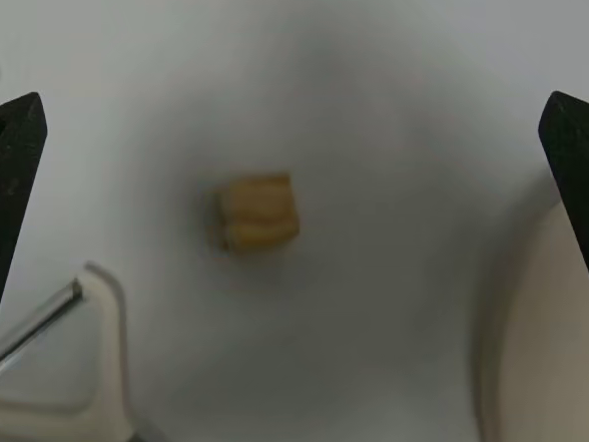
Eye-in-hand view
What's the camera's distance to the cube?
25.6 cm
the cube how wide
3.3 cm
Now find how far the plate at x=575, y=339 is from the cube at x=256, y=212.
15.4 cm
